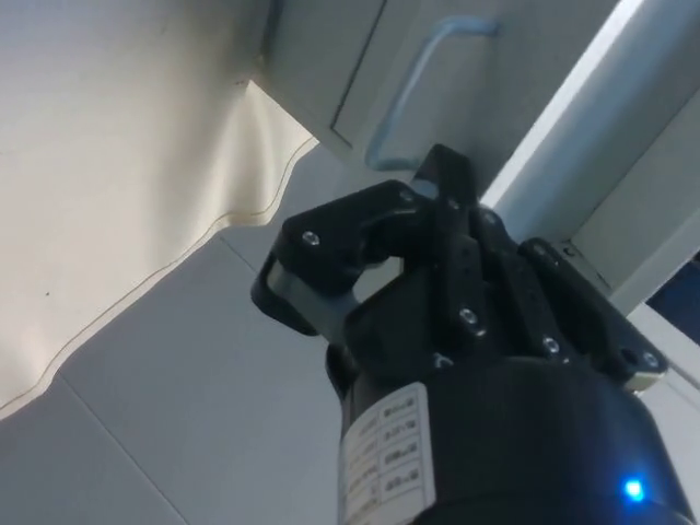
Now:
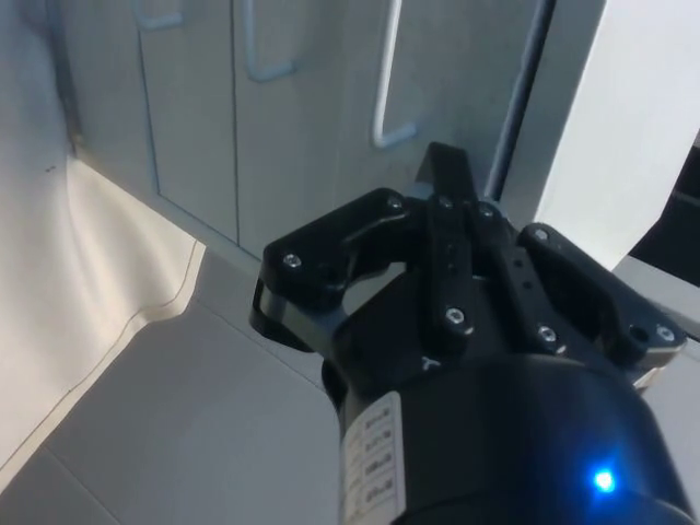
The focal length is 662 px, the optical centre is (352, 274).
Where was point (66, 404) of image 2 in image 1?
[148, 281]
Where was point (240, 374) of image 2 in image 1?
[210, 278]
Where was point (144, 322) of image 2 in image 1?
[228, 224]
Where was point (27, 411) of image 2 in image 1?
[122, 281]
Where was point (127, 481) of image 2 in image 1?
[82, 355]
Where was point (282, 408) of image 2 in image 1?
[247, 318]
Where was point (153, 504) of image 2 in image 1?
[106, 381]
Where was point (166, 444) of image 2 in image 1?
[127, 328]
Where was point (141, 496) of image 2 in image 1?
[95, 371]
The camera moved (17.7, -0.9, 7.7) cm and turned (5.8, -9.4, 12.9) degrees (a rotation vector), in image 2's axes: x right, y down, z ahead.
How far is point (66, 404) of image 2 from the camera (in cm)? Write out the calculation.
Same point in image 1: (148, 281)
Lens distortion: small
With the camera's turn undone = (148, 281) rotated by (-5.8, 9.4, -12.9) degrees = (274, 379)
Disparity in x = 274 - 66 = 208 px
Pixels from centre = 274 - 352 = -78 px
Depth = (focal length × move right - pixels from centre × move ahead) / disparity = (662 × 17.7 - (-78) × 7.7) / 208 = (11717.4 - (-600.6)) / 208 = 12318 / 208 = 59.2 cm
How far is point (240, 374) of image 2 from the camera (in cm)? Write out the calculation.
Same point in image 1: (210, 278)
Lens distortion: small
With the camera's turn undone = (210, 278) rotated by (-5.8, 9.4, -12.9) degrees = (331, 363)
Disparity in x = 331 - 240 = 91 px
Pixels from centre = 331 - 352 = -21 px
Depth = (focal length × move right - pixels from centre × move ahead) / disparity = (662 × 17.7 - (-21) × 7.7) / 91 = (11717.4 - (-161.7)) / 91 = 11879.1 / 91 = 130.5 cm
